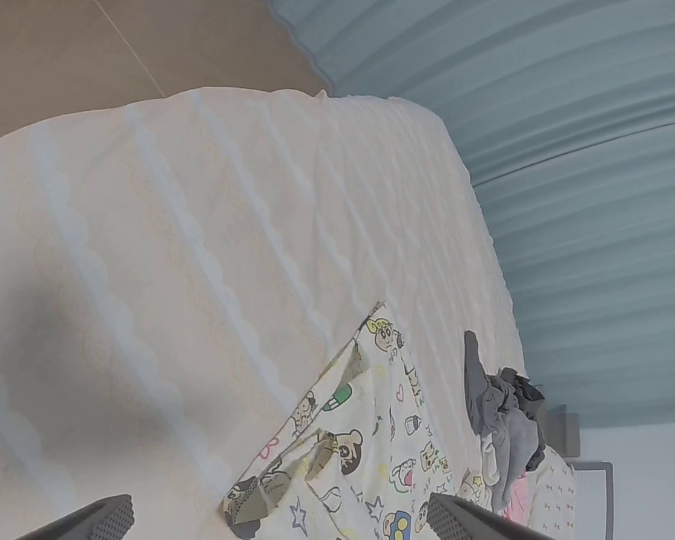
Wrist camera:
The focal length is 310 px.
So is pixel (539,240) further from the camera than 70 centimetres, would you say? yes
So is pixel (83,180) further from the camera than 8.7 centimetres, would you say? yes
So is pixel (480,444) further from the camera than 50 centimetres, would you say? yes
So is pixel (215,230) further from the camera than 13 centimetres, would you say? yes
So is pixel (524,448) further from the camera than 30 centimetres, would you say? yes
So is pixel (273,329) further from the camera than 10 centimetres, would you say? yes
